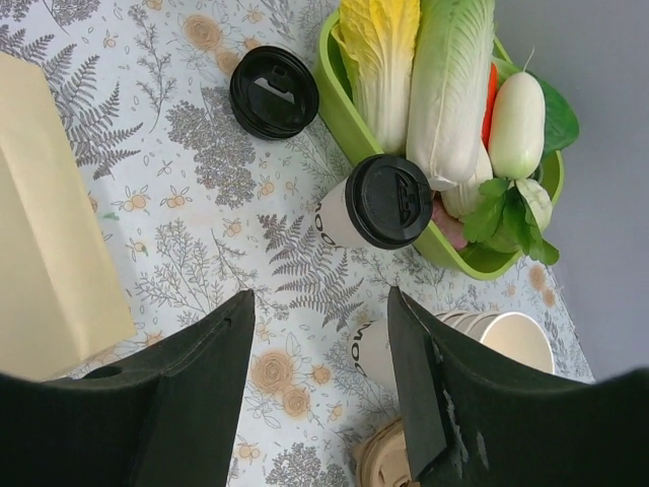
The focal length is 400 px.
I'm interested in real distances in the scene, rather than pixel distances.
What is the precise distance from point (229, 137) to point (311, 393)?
0.286 m

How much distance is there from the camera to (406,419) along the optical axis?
0.117 meters

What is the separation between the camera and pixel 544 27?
51.9 centimetres

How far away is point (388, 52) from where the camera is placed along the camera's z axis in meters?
0.415

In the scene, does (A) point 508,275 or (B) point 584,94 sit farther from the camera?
(A) point 508,275

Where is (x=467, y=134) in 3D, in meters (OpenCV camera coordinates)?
(0.137, -0.109, 0.379)

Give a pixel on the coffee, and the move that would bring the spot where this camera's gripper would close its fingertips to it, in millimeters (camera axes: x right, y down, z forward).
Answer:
(380, 203), offset (51, -59, 208)

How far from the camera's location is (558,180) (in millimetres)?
554

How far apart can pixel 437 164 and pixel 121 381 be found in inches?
14.39

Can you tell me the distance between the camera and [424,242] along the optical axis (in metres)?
0.473

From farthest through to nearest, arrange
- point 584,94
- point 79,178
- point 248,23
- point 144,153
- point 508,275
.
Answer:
point 508,275, point 584,94, point 248,23, point 144,153, point 79,178

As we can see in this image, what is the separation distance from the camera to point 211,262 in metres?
0.396

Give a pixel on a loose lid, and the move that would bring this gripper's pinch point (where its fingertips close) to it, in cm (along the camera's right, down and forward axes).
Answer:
(272, 91), offset (-5.4, -18.4, 27.1)

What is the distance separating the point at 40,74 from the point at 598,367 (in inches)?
33.16

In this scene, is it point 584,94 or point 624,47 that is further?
point 584,94

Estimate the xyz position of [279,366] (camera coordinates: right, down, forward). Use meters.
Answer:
(-0.047, 0.123, 0.414)

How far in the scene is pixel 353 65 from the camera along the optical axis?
438 mm

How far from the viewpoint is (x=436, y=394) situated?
0.085 m

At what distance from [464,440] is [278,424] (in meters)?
0.375
